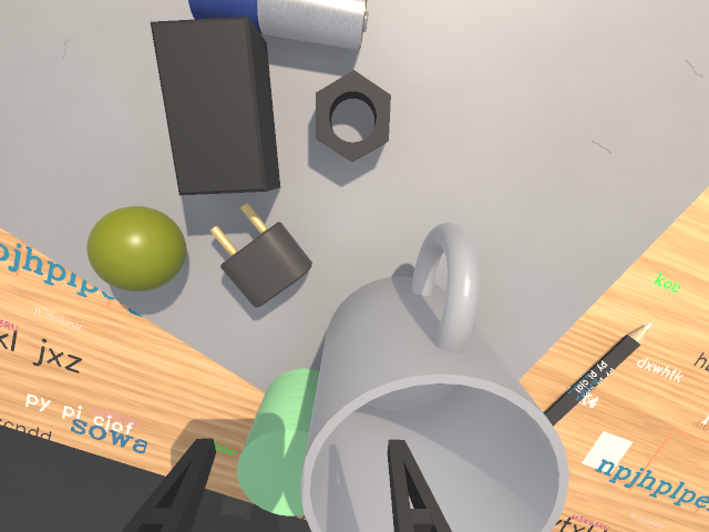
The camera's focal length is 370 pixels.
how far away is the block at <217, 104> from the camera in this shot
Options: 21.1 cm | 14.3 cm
14.3 cm
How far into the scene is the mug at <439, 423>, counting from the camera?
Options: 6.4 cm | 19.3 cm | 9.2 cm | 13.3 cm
19.3 cm
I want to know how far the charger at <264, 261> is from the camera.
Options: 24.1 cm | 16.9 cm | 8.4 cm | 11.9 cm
16.9 cm
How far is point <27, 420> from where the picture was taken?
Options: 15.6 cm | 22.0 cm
22.0 cm
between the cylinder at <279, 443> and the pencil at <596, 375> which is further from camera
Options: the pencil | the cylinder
the pencil
